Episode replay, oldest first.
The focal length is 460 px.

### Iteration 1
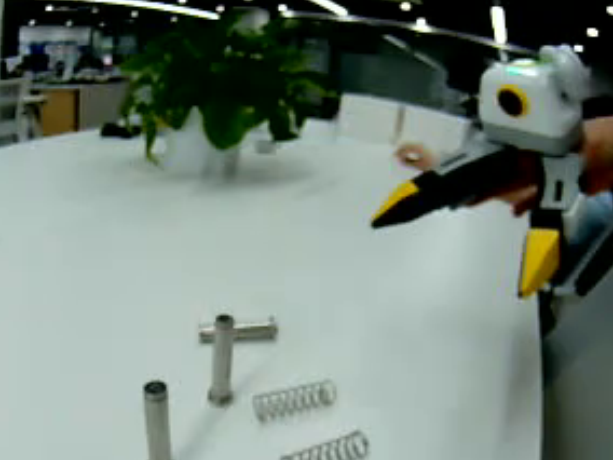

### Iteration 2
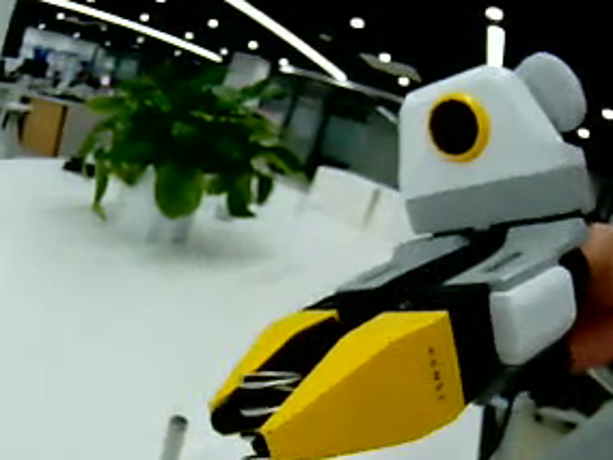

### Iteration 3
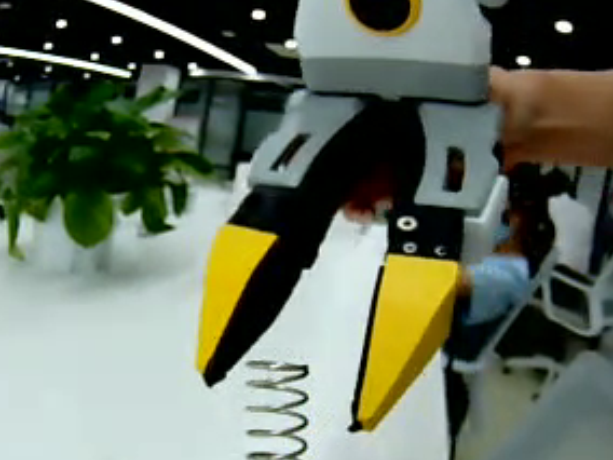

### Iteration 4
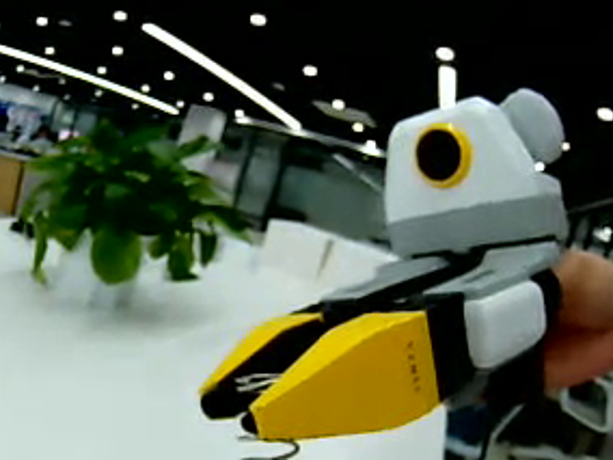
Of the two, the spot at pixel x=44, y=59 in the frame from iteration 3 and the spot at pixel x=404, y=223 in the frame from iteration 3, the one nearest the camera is the spot at pixel x=404, y=223 in the frame from iteration 3.
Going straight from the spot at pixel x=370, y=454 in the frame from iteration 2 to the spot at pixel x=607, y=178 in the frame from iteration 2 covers six hundred twenty-five centimetres.
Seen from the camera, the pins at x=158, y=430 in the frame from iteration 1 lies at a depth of nineteen centimetres.
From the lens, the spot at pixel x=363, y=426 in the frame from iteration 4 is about ten centimetres away.
